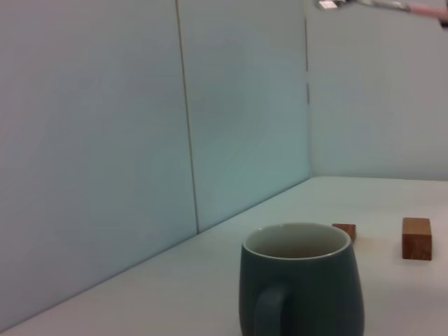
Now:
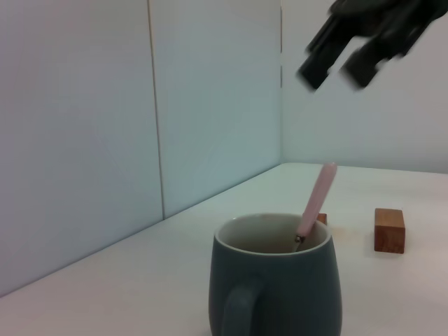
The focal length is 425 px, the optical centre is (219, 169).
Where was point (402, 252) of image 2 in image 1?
[429, 259]
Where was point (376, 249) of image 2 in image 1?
[404, 257]
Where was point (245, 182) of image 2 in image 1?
[275, 196]
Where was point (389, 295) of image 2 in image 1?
[415, 299]
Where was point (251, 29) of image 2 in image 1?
[275, 50]
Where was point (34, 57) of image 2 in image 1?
[79, 90]
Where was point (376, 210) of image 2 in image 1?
[404, 219]
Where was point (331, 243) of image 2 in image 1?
[351, 249]
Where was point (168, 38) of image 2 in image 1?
[197, 64]
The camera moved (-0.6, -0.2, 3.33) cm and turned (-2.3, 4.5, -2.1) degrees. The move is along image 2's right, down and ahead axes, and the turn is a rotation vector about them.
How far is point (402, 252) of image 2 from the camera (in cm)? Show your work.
Same point in image 1: (429, 259)
Lens distortion: small
Corrected for the turn = (429, 259) rotated by (2.3, -4.5, 2.1) degrees = (385, 245)
Parallax in x = 385 − 402 = -17 px
Pixels from centre = 385 − 219 = 166 px
Depth = (focal length × move right − pixels from centre × move ahead) ÷ parallax = (425 × (-0.6) − 166 × 3.33) ÷ (-17) = (-255 − 552.78) ÷ (-17) = -807.78 ÷ (-17) = 47.5 cm
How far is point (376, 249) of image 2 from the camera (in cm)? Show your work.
Same point in image 1: (404, 257)
Lens distortion: small
Corrected for the turn = (404, 257) rotated by (2.3, -4.5, 2.1) degrees = (361, 243)
Parallax in x = 361 − 376 = -15 px
Pixels from centre = 361 − 219 = 142 px
Depth = (focal length × move right − pixels from centre × move ahead) ÷ parallax = (425 × (-0.6) − 142 × 3.33) ÷ (-15) = (-255 − 472.86) ÷ (-15) = -727.86 ÷ (-15) = 48.5 cm
